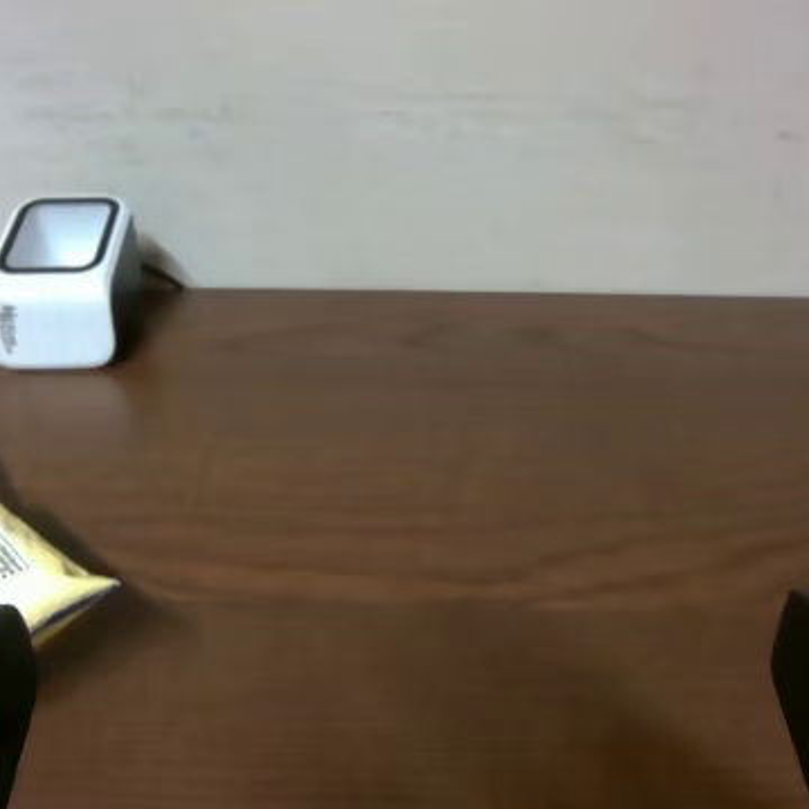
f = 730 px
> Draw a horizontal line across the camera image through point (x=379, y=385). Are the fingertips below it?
Yes.
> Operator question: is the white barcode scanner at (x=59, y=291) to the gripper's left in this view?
Yes.
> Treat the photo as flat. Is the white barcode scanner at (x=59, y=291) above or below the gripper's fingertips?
Above.
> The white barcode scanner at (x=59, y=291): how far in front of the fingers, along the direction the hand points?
381 millimetres.
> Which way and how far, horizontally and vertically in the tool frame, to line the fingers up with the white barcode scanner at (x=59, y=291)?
Left by 214 millimetres, down by 58 millimetres.
